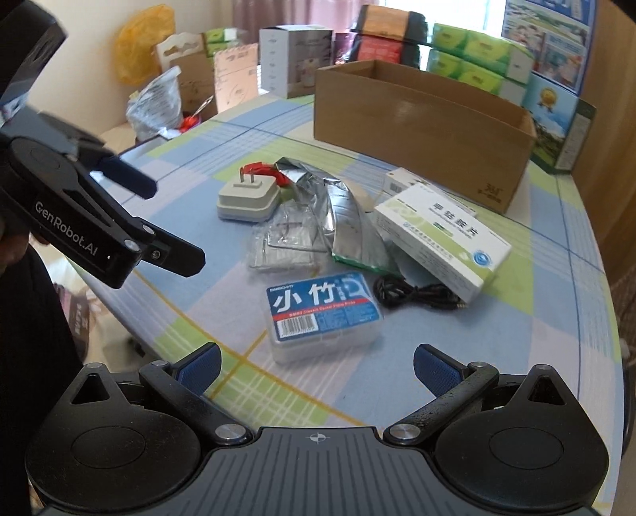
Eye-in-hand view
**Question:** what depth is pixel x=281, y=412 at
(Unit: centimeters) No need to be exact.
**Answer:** 19 centimeters

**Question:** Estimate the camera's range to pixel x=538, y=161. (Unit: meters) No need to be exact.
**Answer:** 0.50 meters

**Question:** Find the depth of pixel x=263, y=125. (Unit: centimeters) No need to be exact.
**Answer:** 52 centimeters

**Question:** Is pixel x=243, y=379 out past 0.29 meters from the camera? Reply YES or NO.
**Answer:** NO

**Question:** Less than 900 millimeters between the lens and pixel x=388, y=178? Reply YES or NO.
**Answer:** YES

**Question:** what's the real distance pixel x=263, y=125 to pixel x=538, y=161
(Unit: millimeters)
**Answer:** 609 millimeters

